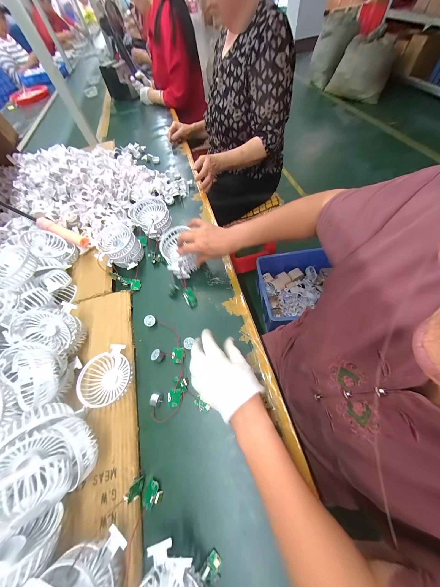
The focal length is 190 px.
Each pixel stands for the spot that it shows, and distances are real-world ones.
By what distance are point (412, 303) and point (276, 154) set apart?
0.72 m

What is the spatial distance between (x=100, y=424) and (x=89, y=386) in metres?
0.07

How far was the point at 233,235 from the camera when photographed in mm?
390

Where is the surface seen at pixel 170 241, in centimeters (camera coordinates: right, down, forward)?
(-12.0, -12.7, 46.6)

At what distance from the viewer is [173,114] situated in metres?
1.08

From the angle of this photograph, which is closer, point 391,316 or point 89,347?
point 391,316

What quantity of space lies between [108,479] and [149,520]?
8.1 cm

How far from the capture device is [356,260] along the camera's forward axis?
26.2 cm

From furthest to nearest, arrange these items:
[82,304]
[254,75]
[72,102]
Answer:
[72,102], [254,75], [82,304]

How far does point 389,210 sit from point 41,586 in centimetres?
53.6

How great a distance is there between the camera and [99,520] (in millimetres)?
264

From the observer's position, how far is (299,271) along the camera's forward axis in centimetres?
125.6

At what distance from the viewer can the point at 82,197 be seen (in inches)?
23.51

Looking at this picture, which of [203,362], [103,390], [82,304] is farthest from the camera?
[82,304]

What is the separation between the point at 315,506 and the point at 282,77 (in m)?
0.94

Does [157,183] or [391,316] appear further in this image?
[157,183]

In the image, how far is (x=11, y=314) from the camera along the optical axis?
1.084 feet

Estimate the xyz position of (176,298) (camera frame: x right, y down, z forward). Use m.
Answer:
(-0.101, 0.012, 0.438)

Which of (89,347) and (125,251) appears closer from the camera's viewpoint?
(89,347)

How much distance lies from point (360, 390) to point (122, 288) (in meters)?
0.49

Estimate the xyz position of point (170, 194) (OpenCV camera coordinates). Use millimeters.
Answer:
(-163, -326, 630)

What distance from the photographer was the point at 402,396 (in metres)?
0.18

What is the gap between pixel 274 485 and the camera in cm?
20.2
